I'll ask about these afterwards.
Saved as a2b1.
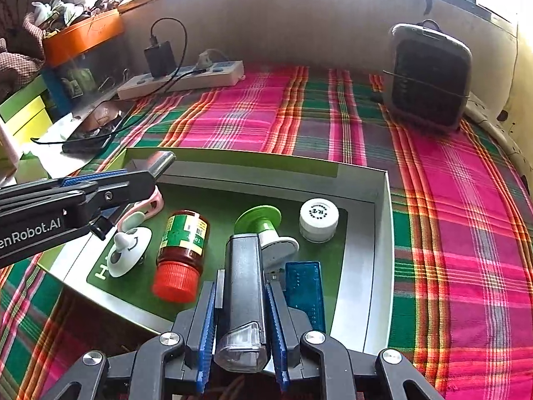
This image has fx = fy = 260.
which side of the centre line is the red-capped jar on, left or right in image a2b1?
left
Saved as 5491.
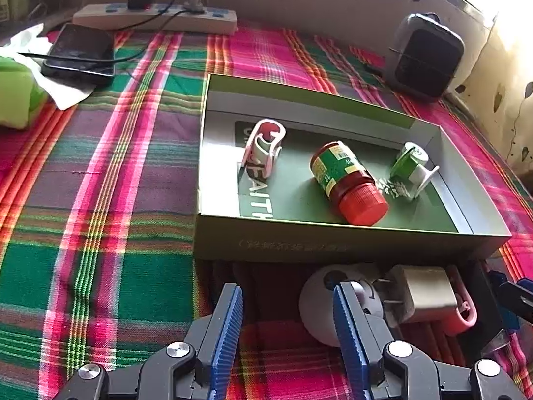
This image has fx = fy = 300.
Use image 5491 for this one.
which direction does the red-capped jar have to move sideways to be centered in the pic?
left
